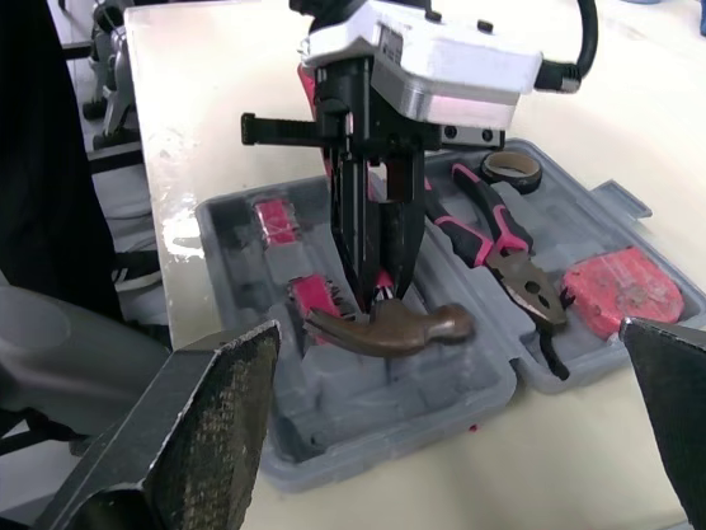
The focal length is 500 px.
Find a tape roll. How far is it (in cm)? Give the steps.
Pixel: (503, 165)
Edges: (483, 160), (540, 179)
Size in the image = sqrt((540 - 483)**2 + (179 - 160)**2) = 60 px
Physical size ~ 4.1 cm
Depth = focal length * physical size / size in the image = 500 * 4.1 / 60 = 34.2 cm
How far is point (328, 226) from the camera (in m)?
0.316
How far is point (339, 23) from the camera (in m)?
0.196
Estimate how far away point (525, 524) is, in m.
0.200
